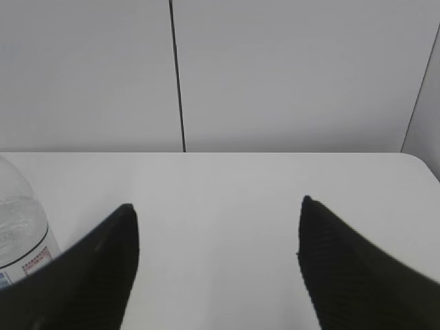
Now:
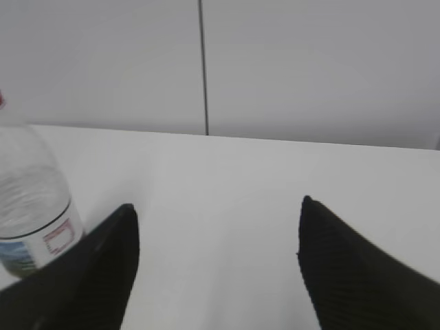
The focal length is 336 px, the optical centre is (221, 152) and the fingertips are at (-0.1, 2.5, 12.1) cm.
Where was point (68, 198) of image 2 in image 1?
[46, 226]
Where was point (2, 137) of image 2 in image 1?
out of view
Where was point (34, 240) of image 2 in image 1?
[13, 271]
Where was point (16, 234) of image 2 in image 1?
out of view
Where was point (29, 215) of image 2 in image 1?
[9, 246]
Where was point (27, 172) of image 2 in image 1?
[5, 204]
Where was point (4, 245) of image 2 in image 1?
out of view
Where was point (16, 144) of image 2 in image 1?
out of view
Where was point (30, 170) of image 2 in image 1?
[8, 201]
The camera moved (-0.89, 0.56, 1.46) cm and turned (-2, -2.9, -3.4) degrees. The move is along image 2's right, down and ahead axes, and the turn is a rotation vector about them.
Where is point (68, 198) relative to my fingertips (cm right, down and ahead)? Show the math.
Match in image 1: (46, 226)
Lens distortion: small
Corrected for the turn = (46, 226) rotated by (2, 2.9, 3.4) degrees = (65, 202)
Disparity in y = 202 − 198 = 4 px, too small to triangulate
Estimated depth ≈ 25.5 cm
Right of the camera = (x − centre x) × depth / focal length = (68 − 221) × 25.5 / 336 = -11.6 cm
Down from the camera = (y − centre y) × depth / focal length = (198 − 152) × 25.5 / 336 = 3.5 cm
Offset = (right, down, depth) − fingertips = (-11.6, 3.5, 25.5) − (-0.1, 2.5, 12.1) = (-11.5, 1.0, 13.4) cm
Between the fingers? no
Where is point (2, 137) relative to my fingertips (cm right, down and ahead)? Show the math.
Match in image 1: out of view, so can't triangulate
Estimated depth ≈ 22.2 cm
Right of the camera ≈ -14.3 cm
Down from the camera ≈ -1.0 cm
Offset = (right, down, depth) − fingertips = (-14.3, -1.0, 22.2) − (-0.1, 2.5, 12.1) = (-14.2, -3.5, 10.1) cm
Between the fingers? no
